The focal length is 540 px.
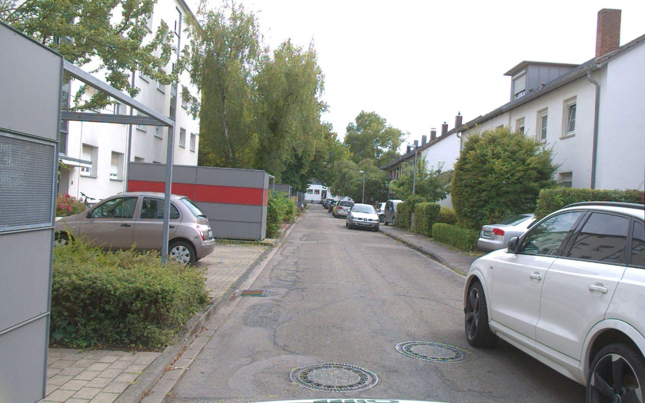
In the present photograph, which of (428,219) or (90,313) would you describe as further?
(428,219)

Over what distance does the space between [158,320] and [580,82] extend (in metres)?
18.4

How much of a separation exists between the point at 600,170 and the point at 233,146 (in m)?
22.0

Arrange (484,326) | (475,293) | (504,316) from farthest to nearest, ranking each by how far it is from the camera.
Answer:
1. (475,293)
2. (484,326)
3. (504,316)

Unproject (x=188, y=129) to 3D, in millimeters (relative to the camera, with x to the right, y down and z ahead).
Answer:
(-10703, -5034, 41845)

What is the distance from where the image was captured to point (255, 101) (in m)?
32.3

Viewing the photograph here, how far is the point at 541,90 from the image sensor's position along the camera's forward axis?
72.4ft

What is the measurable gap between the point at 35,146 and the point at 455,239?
18.1 meters

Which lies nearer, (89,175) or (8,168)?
(8,168)

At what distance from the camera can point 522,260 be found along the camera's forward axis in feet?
17.0

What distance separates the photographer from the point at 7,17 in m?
2.84

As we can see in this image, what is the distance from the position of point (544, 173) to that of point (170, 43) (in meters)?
14.2

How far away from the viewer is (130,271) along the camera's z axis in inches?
219

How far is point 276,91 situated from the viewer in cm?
3064

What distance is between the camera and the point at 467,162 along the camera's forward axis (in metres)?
19.7

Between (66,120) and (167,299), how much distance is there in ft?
7.67

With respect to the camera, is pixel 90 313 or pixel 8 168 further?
pixel 90 313

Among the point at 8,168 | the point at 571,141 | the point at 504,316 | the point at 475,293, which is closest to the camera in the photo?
the point at 8,168

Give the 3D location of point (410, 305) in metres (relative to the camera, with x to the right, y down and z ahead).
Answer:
(1.23, 1.52, 8.09)

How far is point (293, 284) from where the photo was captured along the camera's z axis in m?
9.80

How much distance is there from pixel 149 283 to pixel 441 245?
1603cm

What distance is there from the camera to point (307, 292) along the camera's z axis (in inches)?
349

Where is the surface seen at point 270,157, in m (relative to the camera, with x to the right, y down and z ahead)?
(-3.49, -2.36, 33.17)
